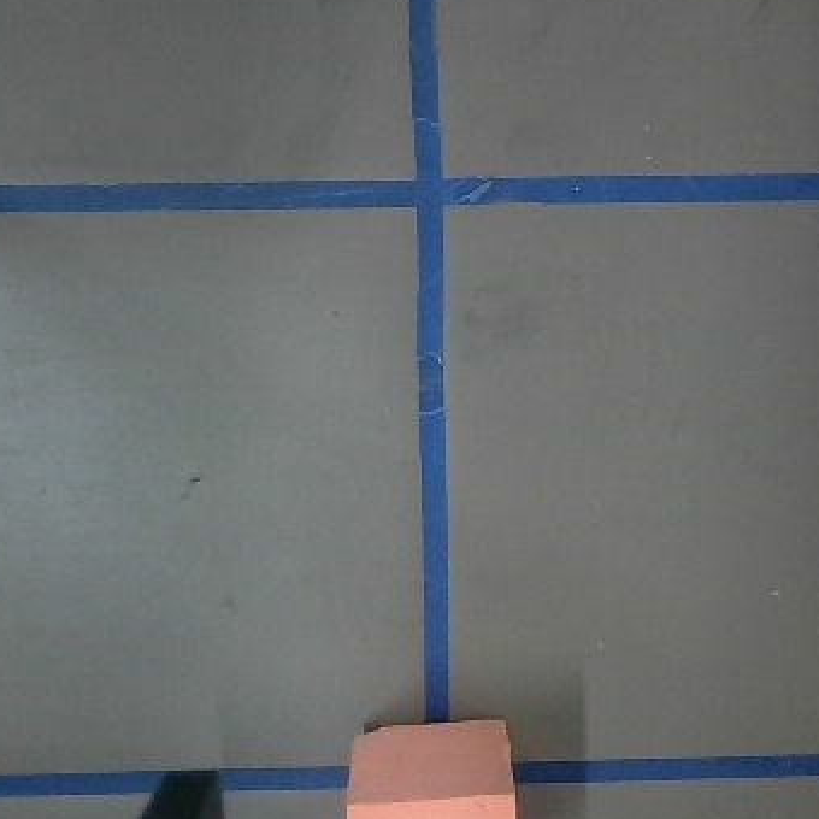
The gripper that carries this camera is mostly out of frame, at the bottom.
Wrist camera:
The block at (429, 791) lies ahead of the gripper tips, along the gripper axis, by twenty-four centimetres.
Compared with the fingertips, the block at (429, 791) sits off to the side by three centimetres to the left.
